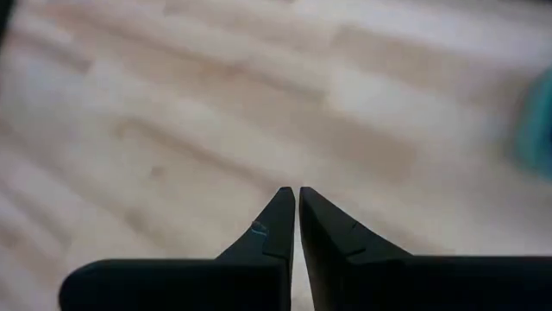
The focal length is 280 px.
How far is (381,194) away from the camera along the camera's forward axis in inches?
10.08

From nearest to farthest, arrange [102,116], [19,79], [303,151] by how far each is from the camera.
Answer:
[303,151], [102,116], [19,79]

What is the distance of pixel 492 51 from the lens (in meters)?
0.234

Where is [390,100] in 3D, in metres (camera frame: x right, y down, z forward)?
(0.107, -0.049, 0.259)

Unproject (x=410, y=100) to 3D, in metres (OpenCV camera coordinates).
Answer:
(0.124, -0.048, 0.253)

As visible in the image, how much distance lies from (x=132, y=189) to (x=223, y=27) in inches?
8.93

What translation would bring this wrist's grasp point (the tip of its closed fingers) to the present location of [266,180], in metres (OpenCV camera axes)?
(-0.018, 0.010, 0.184)

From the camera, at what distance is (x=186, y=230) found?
12.62 inches

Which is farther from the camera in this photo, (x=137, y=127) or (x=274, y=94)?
(x=137, y=127)

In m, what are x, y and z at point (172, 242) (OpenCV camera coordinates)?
(-0.118, 0.103, 0.325)

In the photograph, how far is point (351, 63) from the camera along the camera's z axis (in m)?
0.272

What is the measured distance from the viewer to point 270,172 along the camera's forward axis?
0.292 meters

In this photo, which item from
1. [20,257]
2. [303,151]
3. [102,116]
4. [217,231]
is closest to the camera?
[303,151]

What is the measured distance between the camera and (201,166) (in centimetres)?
32.0

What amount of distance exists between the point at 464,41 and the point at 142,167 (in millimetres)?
364

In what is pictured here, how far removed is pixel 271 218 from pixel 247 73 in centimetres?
25.6

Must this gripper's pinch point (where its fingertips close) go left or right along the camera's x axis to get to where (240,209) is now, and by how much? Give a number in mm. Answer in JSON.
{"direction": "left", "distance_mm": 47}

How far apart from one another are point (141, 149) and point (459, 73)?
351mm

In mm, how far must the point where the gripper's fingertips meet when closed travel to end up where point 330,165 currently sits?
170

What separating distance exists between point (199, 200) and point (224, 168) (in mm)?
48

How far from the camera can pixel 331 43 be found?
280 mm

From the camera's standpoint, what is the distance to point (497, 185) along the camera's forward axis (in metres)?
0.227

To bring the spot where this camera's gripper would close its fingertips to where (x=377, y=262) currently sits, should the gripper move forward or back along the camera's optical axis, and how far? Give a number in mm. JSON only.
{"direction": "back", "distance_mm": 52}

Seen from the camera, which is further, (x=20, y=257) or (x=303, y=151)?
(x=20, y=257)

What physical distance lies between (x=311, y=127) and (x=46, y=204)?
0.397 m

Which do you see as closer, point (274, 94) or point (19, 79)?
point (274, 94)

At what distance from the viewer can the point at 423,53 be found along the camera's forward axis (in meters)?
0.252
